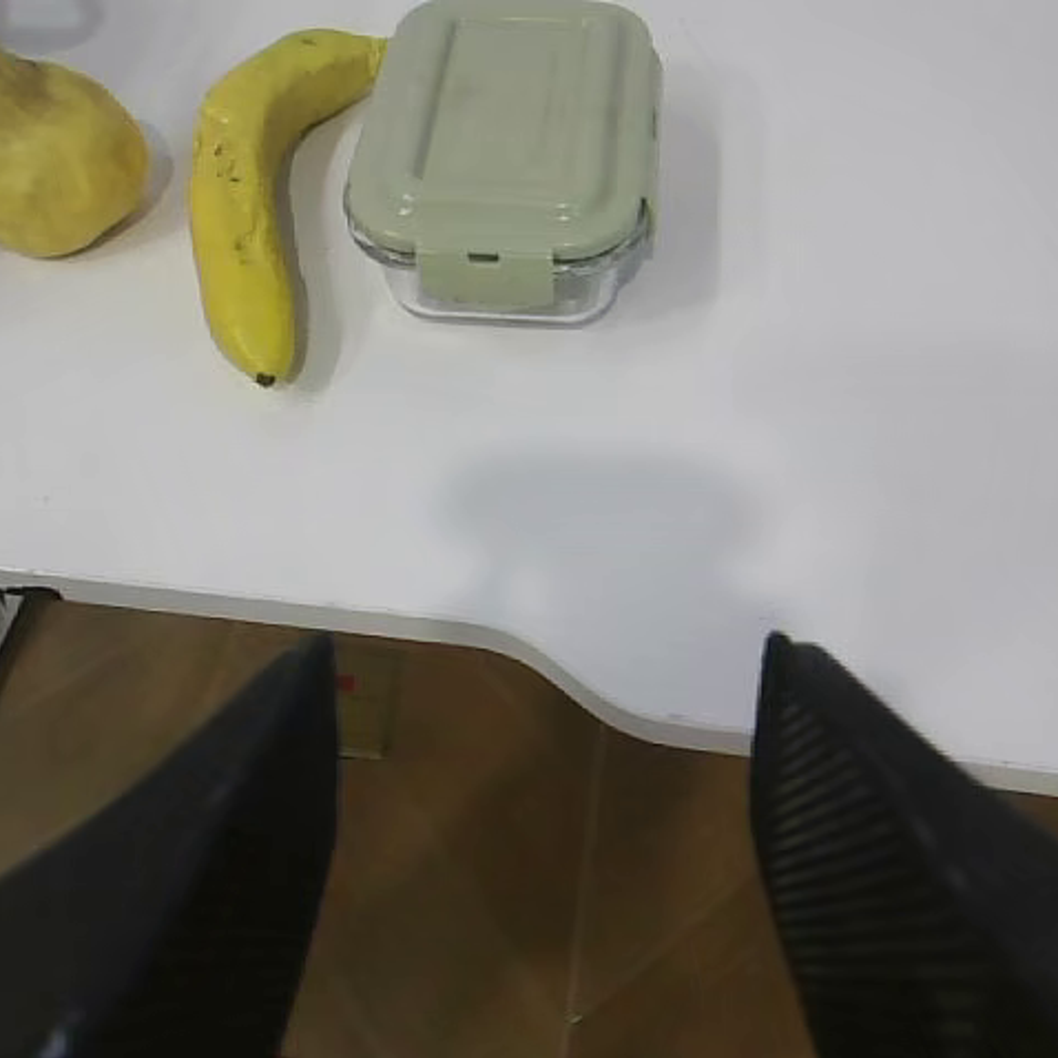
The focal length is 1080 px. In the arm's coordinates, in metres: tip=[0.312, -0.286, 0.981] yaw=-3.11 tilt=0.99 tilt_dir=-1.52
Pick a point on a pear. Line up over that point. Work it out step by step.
Pear: pixel (34, 151)
Spot straight below the gripper: (542, 981)
Offset right in the picture ≈ -0.179 m
Offset up in the picture ≈ 0.270 m
Picture right, in the arm's axes = (cos(yaw), sin(yaw)) = (cos(-3.11), sin(-3.11)) = (-1.000, -0.032)
Picture up, in the arm's axes = (-sin(yaw), cos(yaw)) = (0.032, -1.000)
Move = offset right × picture right + offset up × picture up = -0.179 × (-1.000, -0.032) + 0.270 × (0.032, -1.000) = (0.188, -0.264) m
New position = tip + move = (0.312, -0.286) + (0.188, -0.264) = (0.500, -0.550) m
Length of the move = √(0.188² + (-0.264)²) = 0.324 m
Lined up already (within 0.02 m)? 0.324 ≥ 0.02, so no
